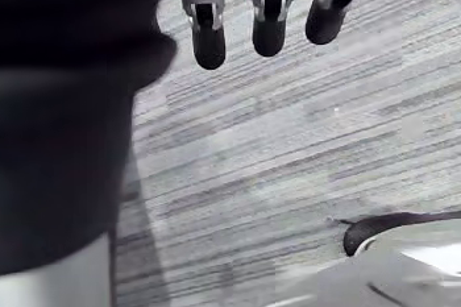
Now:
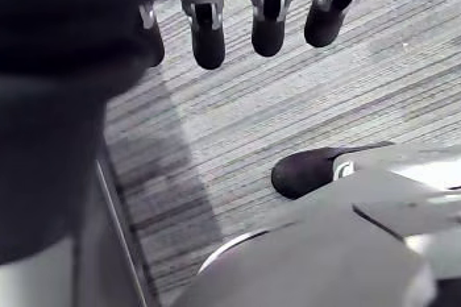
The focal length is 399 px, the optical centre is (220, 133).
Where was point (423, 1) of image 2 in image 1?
[356, 71]
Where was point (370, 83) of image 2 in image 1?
[302, 142]
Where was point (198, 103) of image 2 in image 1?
[152, 142]
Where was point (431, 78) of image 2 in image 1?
[357, 143]
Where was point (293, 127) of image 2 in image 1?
[232, 174]
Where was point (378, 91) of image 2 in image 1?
[309, 150]
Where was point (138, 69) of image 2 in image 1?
on the gripper
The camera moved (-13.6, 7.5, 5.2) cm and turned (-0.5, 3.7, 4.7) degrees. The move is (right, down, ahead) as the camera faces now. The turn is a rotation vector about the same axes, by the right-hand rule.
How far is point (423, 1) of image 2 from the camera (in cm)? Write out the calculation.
In image 1: (356, 71)
Lens distortion: small
Without the rotation = (356, 71) rotated by (0.5, -3.7, -4.7) degrees = (322, 59)
Disparity in x = 322 - 423 = -101 px
Pixels from centre = 322 - 220 = 102 px
Depth = (focal length * move right - pixels from centre * move ahead) / disparity = (399 * (-13.6) - 102 * 5.2) / (-101) = (-5426.4 - 530.4) / (-101) = -5956.8 / (-101) = 59.0 cm
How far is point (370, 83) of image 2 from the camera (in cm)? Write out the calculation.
In image 1: (302, 142)
Lens distortion: small
Without the rotation = (302, 142) rotated by (0.5, -3.7, -4.7) degrees = (276, 133)
Disparity in x = 276 - 370 = -94 px
Pixels from centre = 276 - 220 = 56 px
Depth = (focal length * move right - pixels from centre * move ahead) / disparity = (399 * (-13.6) - 56 * 5.2) / (-94) = (-5426.4 - 291.2) / (-94) = -5717.6 / (-94) = 60.8 cm
